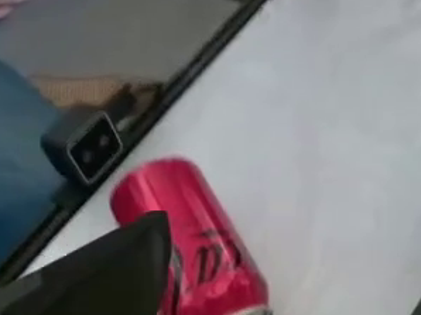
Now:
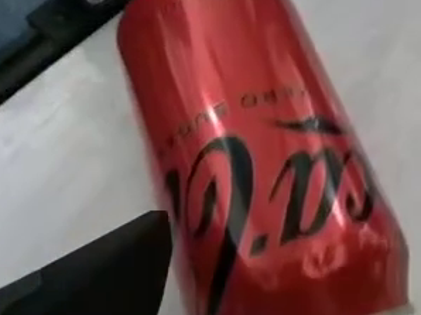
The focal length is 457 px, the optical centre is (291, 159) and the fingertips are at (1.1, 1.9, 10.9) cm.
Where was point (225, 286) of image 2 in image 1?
[176, 311]
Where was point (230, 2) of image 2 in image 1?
[166, 179]
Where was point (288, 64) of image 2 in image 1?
[198, 204]
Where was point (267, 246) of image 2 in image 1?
[192, 287]
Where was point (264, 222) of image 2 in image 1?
[190, 277]
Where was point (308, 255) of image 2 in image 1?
[209, 288]
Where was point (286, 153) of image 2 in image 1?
[196, 247]
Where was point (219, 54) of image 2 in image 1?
[163, 207]
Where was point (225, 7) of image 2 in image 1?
[163, 182]
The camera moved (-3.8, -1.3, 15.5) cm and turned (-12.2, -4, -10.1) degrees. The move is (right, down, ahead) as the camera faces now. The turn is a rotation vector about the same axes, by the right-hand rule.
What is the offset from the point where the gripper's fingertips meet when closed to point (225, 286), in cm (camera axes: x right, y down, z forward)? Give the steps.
Same point in image 1: (176, 311)
Lens distortion: small
With the camera's turn undone = (176, 311) rotated by (12.2, 4, 10.1) degrees = (198, 189)
Disparity in y = 189 − 286 = -97 px
Pixels from centre = 189 − 159 = 30 px
Depth = (focal length × move down − pixels from centre × move ahead) ÷ disparity = (457 × (-1.3) − 30 × 15.5) ÷ (-97) = (-594.1 − 465) ÷ (-97) = -1059.1 ÷ (-97) = 10.9 cm
Right of the camera = (x − centre x) × depth ÷ focal length = (225 − 291) × 10.9 ÷ 457 = -1.6 cm
Down from the camera = (y − centre y) × depth ÷ focal length = (286 − 159) × 10.9 ÷ 457 = 3.0 cm
From the fingertips = (right, down, depth) − fingertips = (-1.6, 3.0, 10.9) − (1.1, 1.9, 10.9) = (-2.7, 1.1, 0.0) cm
Between the fingers? maybe
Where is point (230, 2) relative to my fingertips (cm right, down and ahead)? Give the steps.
Same point in image 1: (166, 179)
Lens distortion: small
With the camera's turn undone = (166, 179) rotated by (12.2, 4, 10.1) degrees = (205, 62)
Disparity in y = 62 − 2 = 60 px
Pixels from centre = 62 − 159 = -97 px
Depth = (focal length × move down − pixels from centre × move ahead) ÷ disparity = (457 × (-1.3) − (-97) × 15.5) ÷ 60 = (-594.1 − (-1503.5)) ÷ 60 = 909.4 ÷ 60 = 15.2 cm
Right of the camera = (x − centre x) × depth ÷ focal length = (230 − 291) × 15.2 ÷ 457 = -2.0 cm
Down from the camera = (y − centre y) × depth ÷ focal length = (2 − 159) × 15.2 ÷ 457 = -5.2 cm
From the fingertips = (right, down, depth) − fingertips = (-2.0, -5.2, 15.2) − (1.1, 1.9, 10.9) = (-3.1, -7.1, 4.3) cm
Between the fingers? no
